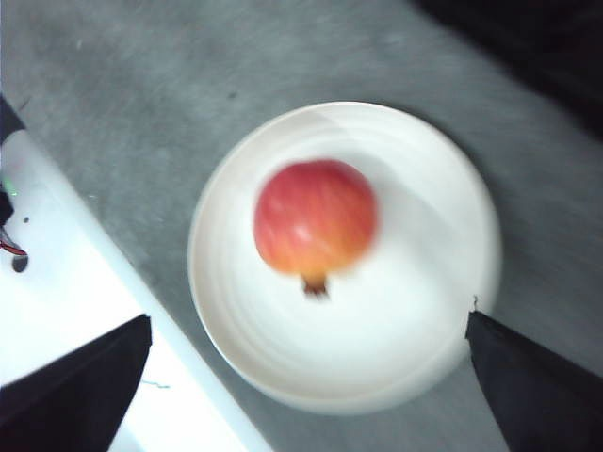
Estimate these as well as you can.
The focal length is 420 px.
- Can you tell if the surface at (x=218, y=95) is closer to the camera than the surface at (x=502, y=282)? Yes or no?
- No.
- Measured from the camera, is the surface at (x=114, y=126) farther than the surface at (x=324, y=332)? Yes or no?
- Yes.
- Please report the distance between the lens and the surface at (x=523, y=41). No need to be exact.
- 254 mm.
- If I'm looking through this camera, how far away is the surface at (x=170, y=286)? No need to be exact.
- 334 mm.
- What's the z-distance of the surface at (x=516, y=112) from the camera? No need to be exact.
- 270 mm.
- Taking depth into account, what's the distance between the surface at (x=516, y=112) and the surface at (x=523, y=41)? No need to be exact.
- 41 mm.
